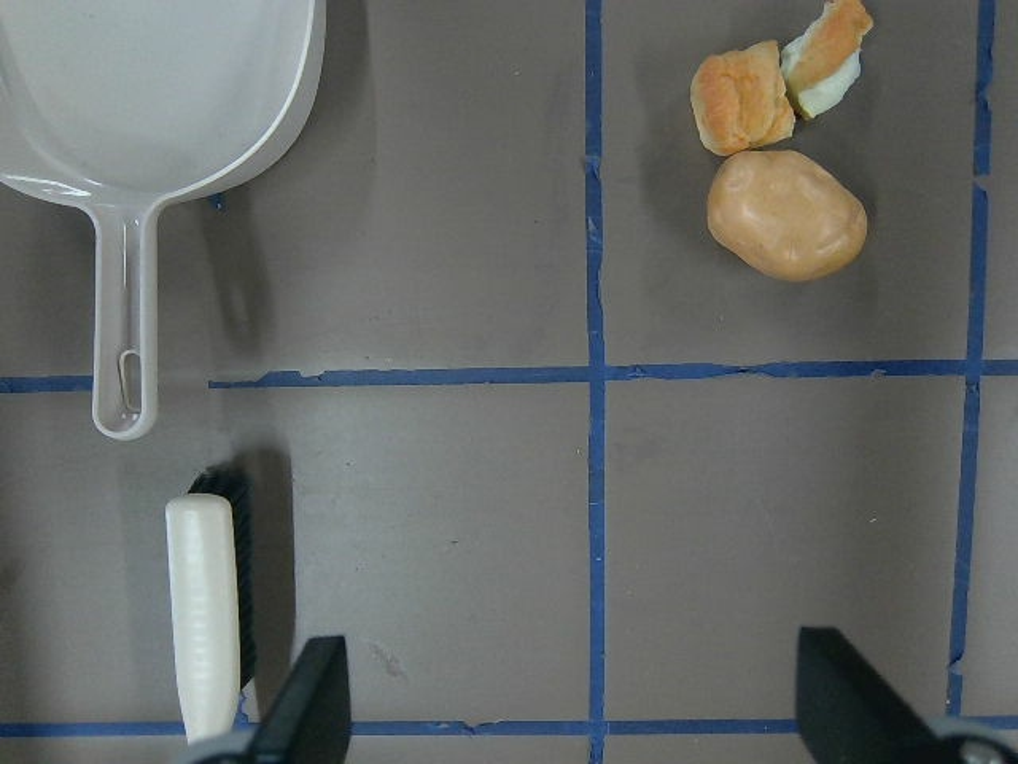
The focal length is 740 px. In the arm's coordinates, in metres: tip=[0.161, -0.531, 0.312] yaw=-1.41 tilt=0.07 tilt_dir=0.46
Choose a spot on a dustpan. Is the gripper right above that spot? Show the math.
Dustpan: pixel (143, 107)
Going straight down, the gripper lands at: (543, 449)
Offset right in the image: about -0.244 m
Offset up in the image: about 0.222 m
Image right, in the arm's axes = (cos(yaw), sin(yaw)) = (cos(-1.41), sin(-1.41)) = (0.160, -0.987)
Image up, in the arm's axes = (-sin(yaw), cos(yaw)) = (0.987, 0.160)
Move = offset right * image right + offset up * image up = -0.244 * (0.160, -0.987) + 0.222 * (0.987, 0.160) = (0.180, 0.276) m
Goal = tip + move = (0.161, -0.531) + (0.180, 0.276) = (0.341, -0.255) m
Distance to move = sqrt(0.180^2 + 0.276^2) = 0.330 m
Lined up (within 0.02 m)? 0.330 >= 0.02, so no
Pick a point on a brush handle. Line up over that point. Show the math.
Brush handle: pixel (199, 518)
Going straight down, the gripper lands at: (543, 449)
Offset right in the image: about -0.202 m
Offset up in the image: about -0.028 m
Image right, in the arm's axes = (cos(yaw), sin(yaw)) = (cos(-1.41), sin(-1.41)) = (0.160, -0.987)
Image up, in the arm's axes = (-sin(yaw), cos(yaw)) = (0.987, 0.160)
Move = offset right * image right + offset up * image up = -0.202 * (0.160, -0.987) + (-0.028) * (0.987, 0.160) = (-0.060, 0.195) m
Goal = tip + move = (0.161, -0.531) + (-0.060, 0.195) = (0.101, -0.336) m
Distance to move = sqrt((-0.060)^2 + 0.195^2) = 0.204 m
Already lined up (within 0.02 m)? 0.204 >= 0.02, so no
